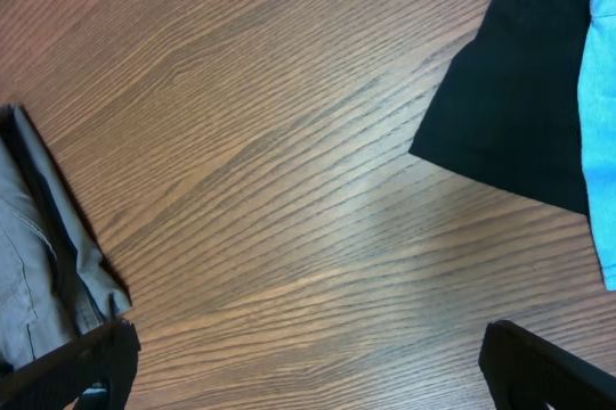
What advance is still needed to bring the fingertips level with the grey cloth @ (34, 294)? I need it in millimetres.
252 mm.
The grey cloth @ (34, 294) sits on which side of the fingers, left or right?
Left.
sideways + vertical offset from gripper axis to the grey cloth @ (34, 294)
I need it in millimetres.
Left: 305 mm; down: 188 mm.
